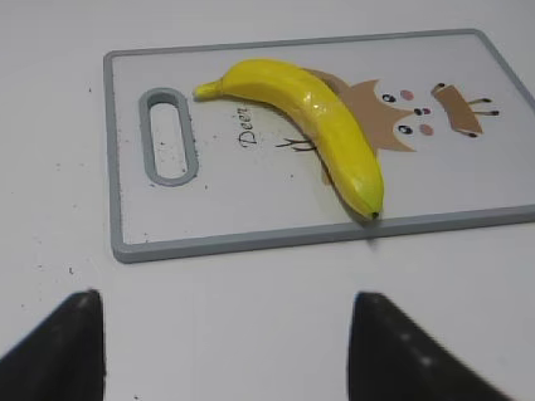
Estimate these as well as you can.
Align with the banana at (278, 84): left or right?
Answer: right
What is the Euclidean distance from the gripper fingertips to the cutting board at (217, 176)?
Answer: 332 millimeters
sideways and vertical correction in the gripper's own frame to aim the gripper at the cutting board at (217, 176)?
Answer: left by 1 millimeter; down by 94 millimeters
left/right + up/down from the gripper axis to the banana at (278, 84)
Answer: right by 46 millimeters and down by 38 millimeters
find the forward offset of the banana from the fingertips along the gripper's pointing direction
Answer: 372 millimeters
